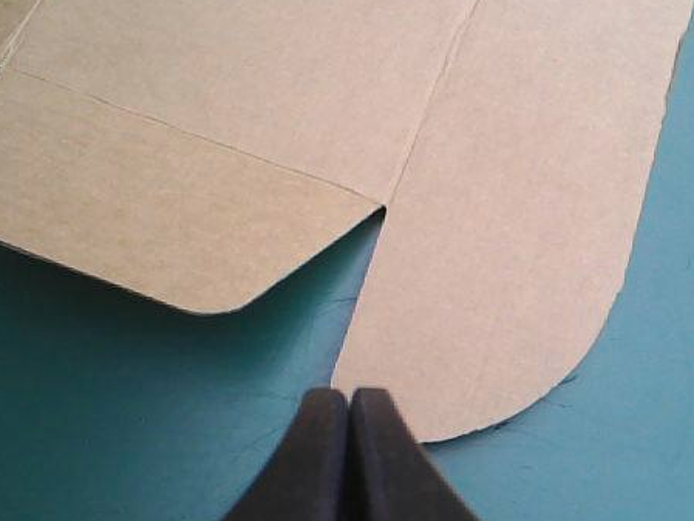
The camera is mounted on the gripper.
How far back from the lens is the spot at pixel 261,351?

Roughly 302mm from the viewpoint.

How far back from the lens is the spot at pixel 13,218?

Roughly 279mm from the viewpoint.

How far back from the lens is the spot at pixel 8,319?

Roughly 307mm from the viewpoint.

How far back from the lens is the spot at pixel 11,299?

Roughly 309mm from the viewpoint.

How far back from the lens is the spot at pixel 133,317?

Roughly 307mm from the viewpoint.

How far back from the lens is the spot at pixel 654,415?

Roughly 294mm from the viewpoint.

